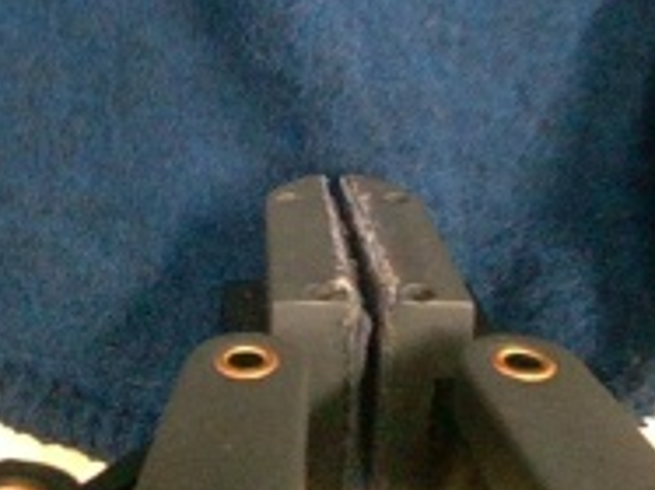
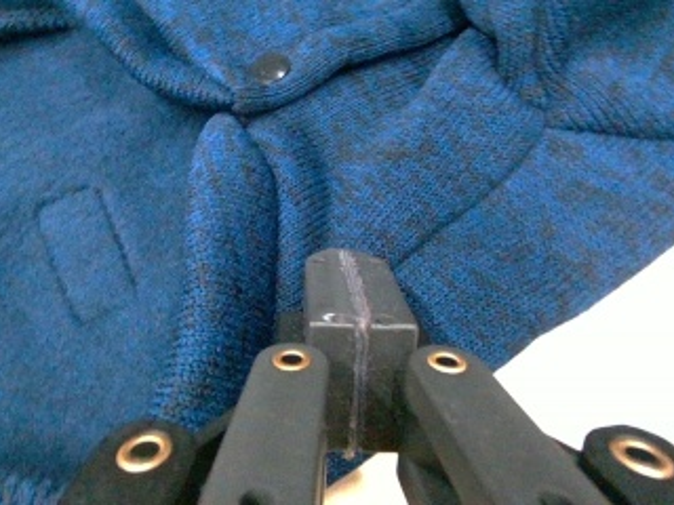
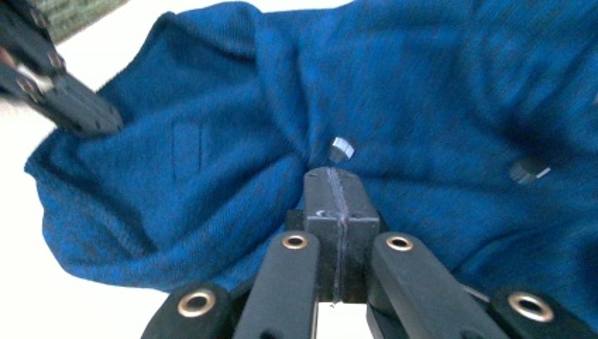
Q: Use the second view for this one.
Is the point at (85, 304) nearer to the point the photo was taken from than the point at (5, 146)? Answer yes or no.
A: Yes
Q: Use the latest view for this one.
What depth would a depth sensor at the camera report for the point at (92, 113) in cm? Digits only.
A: 18.3
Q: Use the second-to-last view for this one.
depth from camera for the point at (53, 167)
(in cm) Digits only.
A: 13.4
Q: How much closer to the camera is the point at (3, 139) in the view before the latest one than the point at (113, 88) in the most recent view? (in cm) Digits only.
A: 7.5
